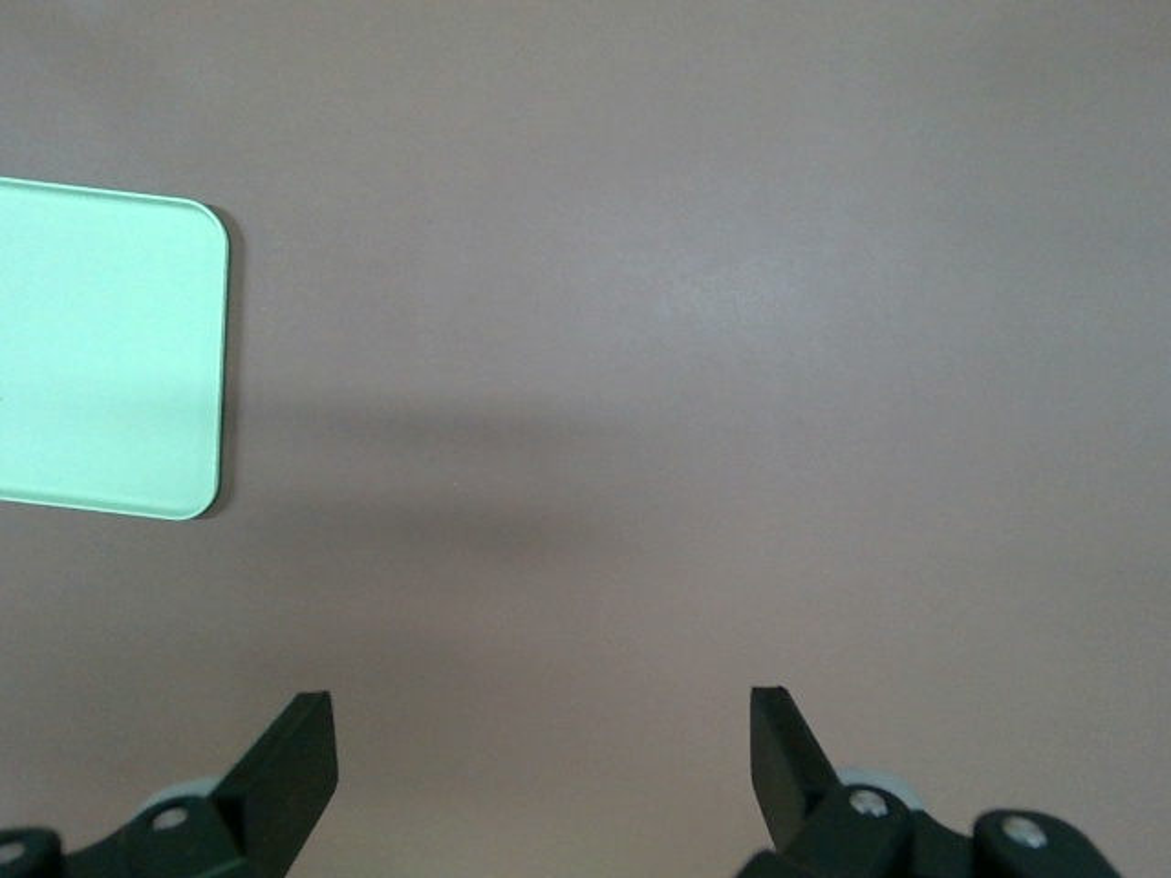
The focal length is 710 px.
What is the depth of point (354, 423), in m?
0.595
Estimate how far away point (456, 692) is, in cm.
62.7
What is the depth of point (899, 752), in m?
0.626
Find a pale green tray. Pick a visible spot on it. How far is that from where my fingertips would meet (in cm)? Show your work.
Where the fingertips would meet: pixel (543, 699), depth ≈ 16.4 cm
Pale green tray: pixel (112, 275), depth ≈ 57.7 cm
Forward = object depth - fingertip depth = 57.7 - 16.4 = 41.3 cm
Right of the fingertips ≈ -38.2 cm
Down from the fingertips ≈ -19.7 cm
Distance = sqrt(forward^2 + right^2 + down^2) = sqrt(41.3^2 + (-38.2)^2 + (-19.7)^2) = 59.6 cm
